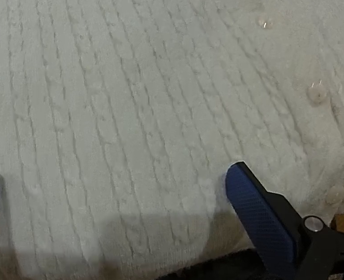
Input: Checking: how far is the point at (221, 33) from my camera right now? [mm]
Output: Roughly 149 mm.
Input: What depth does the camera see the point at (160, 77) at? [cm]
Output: 13.0 cm, roughly.
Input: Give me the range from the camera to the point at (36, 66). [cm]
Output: Looks like 11.9 cm.
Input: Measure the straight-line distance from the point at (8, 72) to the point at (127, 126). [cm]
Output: I'd say 6.6 cm.
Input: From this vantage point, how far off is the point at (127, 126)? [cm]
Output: It's roughly 11.8 cm from the lens.
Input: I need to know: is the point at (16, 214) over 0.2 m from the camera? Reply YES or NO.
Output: NO
